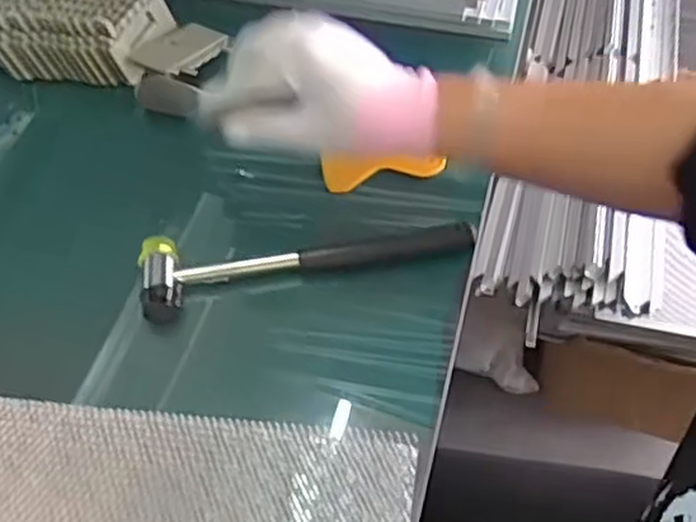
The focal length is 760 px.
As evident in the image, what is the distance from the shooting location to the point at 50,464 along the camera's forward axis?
493 mm

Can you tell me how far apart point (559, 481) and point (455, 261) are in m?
0.24

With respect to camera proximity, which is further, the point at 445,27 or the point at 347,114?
the point at 445,27

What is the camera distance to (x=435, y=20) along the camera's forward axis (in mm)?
697

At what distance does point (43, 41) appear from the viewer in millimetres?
668

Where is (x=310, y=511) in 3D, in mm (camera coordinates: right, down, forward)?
(-21, 151, 465)

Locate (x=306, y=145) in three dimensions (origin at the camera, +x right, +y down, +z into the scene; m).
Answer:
(-0.026, -0.079, 0.520)

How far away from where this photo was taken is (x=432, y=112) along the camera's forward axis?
1.673ft

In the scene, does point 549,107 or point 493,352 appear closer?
point 549,107

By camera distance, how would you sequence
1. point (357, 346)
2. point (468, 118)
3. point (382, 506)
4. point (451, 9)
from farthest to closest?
point (357, 346) > point (451, 9) > point (468, 118) > point (382, 506)

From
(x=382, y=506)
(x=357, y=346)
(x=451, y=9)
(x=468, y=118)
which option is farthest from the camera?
(x=357, y=346)

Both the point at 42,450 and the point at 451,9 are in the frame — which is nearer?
the point at 42,450

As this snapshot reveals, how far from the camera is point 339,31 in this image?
524mm

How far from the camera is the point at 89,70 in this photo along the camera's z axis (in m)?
0.68

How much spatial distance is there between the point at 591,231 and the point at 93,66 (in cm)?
48.2

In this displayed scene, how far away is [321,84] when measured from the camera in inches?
19.52

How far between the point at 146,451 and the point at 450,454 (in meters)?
0.29

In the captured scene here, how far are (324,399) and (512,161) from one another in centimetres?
90.0

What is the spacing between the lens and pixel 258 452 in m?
0.48

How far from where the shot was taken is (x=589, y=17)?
111.6 cm

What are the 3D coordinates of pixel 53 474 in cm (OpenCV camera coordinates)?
(-17.9, 13.1, 49.0)

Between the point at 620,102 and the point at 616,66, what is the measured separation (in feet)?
1.47

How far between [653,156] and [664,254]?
0.872 feet
